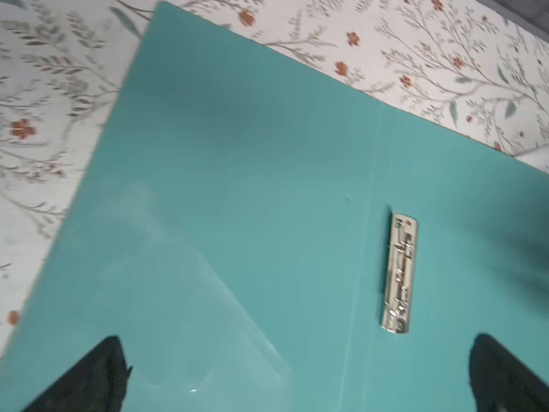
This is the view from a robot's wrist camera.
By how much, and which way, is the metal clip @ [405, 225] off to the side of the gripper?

right 10.9 centimeters

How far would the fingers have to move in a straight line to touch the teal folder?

19.0 centimeters

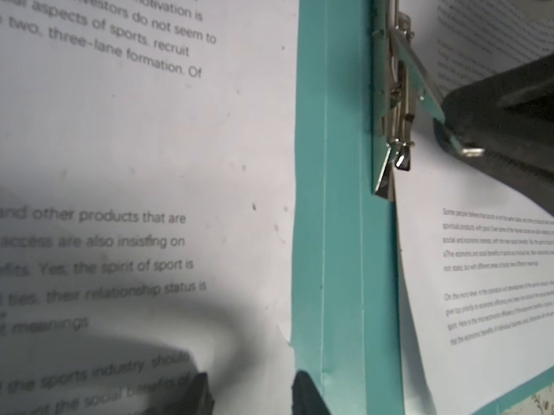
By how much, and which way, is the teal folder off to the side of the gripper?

right 3.9 centimeters

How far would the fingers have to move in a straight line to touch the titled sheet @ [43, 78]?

9.7 centimeters

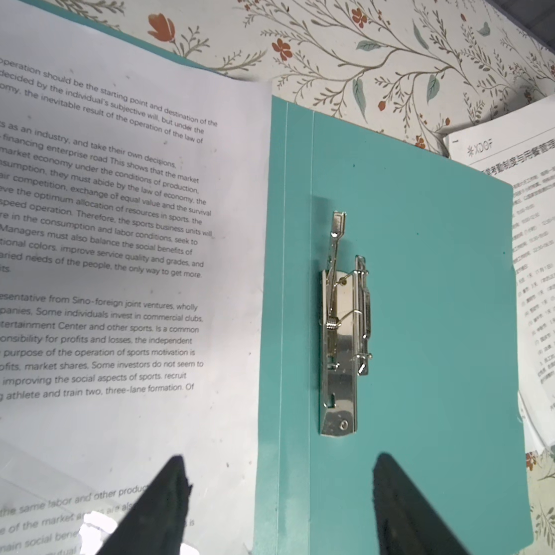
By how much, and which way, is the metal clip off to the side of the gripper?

right 4.6 centimeters

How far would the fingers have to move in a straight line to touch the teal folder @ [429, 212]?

25.2 centimeters

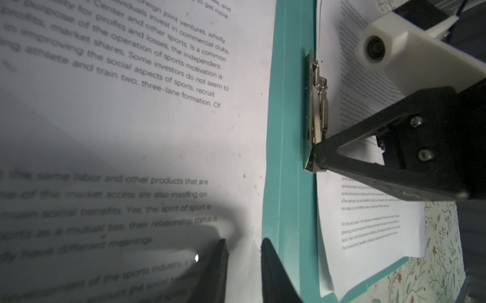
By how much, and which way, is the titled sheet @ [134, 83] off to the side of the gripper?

left 5.1 centimeters

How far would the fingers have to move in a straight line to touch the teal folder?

4.6 centimeters

